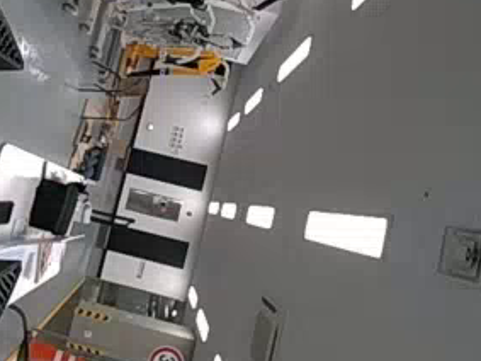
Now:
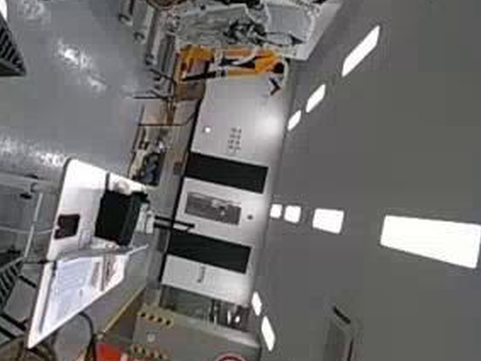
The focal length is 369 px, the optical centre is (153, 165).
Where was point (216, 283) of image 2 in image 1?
[155, 278]
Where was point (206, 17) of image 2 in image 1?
[152, 15]
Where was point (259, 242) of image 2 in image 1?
[196, 238]
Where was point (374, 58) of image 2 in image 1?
[306, 68]
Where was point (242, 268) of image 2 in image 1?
[180, 263]
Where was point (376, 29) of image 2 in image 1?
[308, 40]
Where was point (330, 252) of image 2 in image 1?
[260, 248]
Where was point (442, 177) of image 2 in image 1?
[358, 177]
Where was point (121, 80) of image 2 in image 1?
[64, 71]
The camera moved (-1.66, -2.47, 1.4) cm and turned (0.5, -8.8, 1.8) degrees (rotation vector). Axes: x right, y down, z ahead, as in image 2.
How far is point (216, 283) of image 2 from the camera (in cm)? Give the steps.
In image 1: (155, 278)
Lens distortion: small
Without the rotation = (155, 278) rotated by (-0.5, 8.8, -1.8) degrees = (216, 282)
Disparity in y = 282 - 283 = -1 px, too small to triangulate
Depth by eye ~ 890.8 cm
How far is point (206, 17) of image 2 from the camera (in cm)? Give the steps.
In image 1: (152, 15)
Lens distortion: small
Without the rotation = (152, 15) rotated by (-0.5, 8.8, -1.8) degrees = (204, 16)
Disparity in x = 204 - 206 = -2 px, too small to triangulate
Depth by eye ~ 425.9 cm
